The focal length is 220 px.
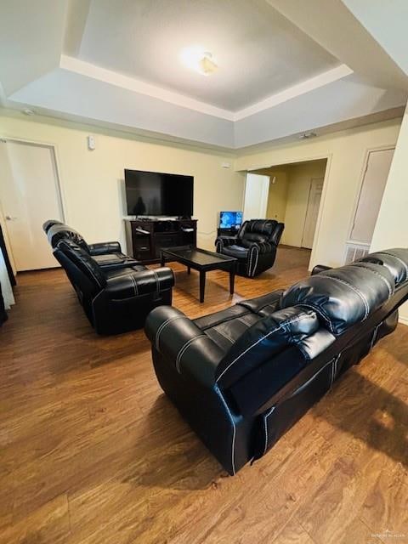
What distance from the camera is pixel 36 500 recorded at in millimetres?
960

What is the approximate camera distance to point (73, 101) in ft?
10.3

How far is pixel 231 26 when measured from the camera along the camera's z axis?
84.4 inches

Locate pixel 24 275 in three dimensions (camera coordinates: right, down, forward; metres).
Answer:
(-2.95, 0.06, 3.65)

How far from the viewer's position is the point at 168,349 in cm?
108

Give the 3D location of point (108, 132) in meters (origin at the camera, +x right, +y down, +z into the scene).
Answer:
(-1.69, -2.47, 3.94)

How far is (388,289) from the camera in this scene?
84 centimetres

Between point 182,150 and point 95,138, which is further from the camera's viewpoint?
point 182,150

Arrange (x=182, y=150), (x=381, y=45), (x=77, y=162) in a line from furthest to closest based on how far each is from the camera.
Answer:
(x=182, y=150), (x=77, y=162), (x=381, y=45)

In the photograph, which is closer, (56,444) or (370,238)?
(56,444)

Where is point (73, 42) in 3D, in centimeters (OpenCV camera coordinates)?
(-140, -247, 239)

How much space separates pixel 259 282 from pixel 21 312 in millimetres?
3178

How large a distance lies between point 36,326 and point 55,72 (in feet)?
9.94

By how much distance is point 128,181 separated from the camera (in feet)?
13.5

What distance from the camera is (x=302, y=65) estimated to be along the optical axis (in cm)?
269

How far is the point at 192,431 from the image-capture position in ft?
4.18

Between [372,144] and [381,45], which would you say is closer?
[381,45]

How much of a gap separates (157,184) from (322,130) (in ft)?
9.97

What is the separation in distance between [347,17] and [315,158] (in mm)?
2857

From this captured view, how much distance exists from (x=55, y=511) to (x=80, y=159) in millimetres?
4379

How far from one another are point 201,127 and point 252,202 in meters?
3.09

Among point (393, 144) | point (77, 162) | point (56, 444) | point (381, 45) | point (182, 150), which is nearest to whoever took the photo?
point (56, 444)

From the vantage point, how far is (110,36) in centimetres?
230
